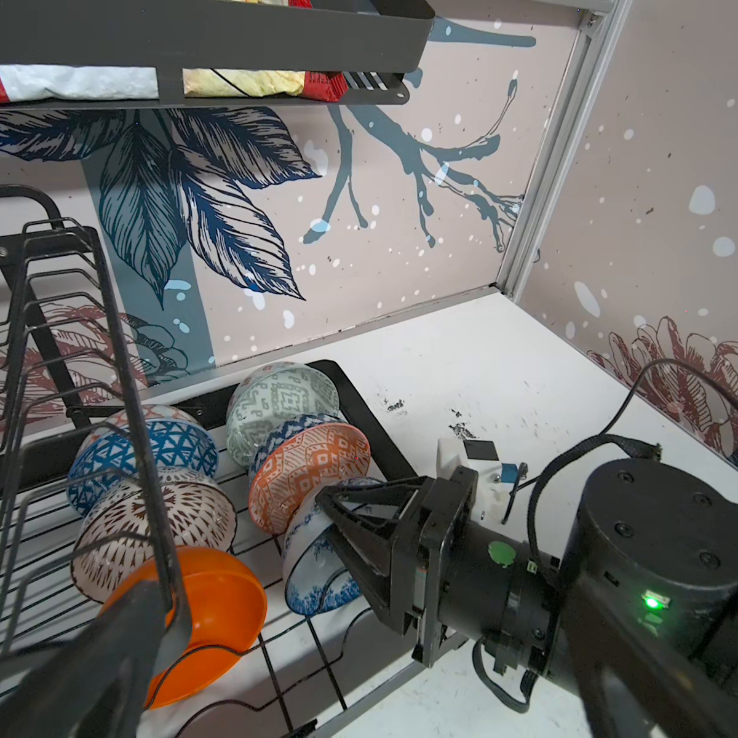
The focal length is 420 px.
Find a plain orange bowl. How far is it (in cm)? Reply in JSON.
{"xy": [213, 614], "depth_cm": 29.8}
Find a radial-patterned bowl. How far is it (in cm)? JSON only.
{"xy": [198, 517], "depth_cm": 32.2}
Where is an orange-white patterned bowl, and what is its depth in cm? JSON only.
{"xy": [309, 472], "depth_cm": 34.4}
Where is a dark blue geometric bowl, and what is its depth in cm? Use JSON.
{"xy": [186, 448], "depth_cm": 34.9}
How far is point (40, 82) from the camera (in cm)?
22.4
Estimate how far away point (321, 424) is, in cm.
35.3
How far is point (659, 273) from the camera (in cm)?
60.0
